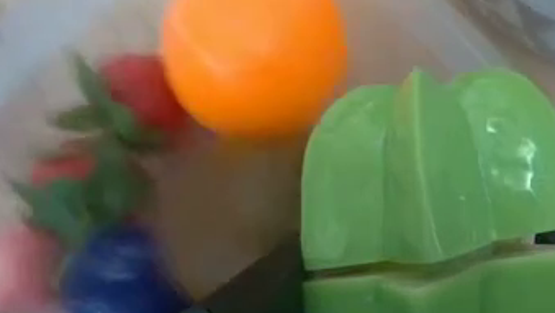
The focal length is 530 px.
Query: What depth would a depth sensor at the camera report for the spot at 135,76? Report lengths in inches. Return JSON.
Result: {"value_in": 6.3}
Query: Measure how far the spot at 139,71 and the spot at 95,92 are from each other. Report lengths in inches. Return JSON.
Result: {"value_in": 0.5}
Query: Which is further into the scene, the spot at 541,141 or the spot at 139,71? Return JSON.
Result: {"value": "spot at 139,71"}
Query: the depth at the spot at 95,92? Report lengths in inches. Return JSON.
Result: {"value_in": 6.3}
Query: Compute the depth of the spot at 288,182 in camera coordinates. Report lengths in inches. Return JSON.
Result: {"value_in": 6.9}
